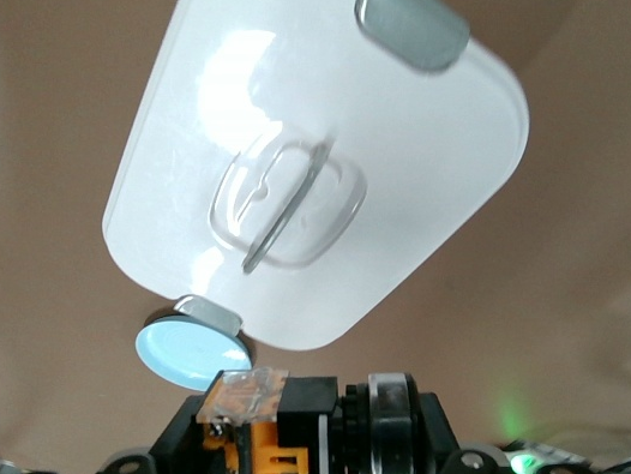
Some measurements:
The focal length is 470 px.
The vector from the surface at (377, 202) to the surface at (313, 88) has a length of nine centimetres.
Seen from the camera, the surface at (432, 234) lies further off than the box near (352, 97) by about six centimetres.
From where the picture was taken, the surface at (338, 442) is about thirteen centimetres away.
Comparing how far the surface at (313, 88) and the surface at (545, 451) are from the camera, the nearer is the surface at (313, 88).
Seen from the camera, the surface at (292, 414) lies at a depth of thirteen centimetres.
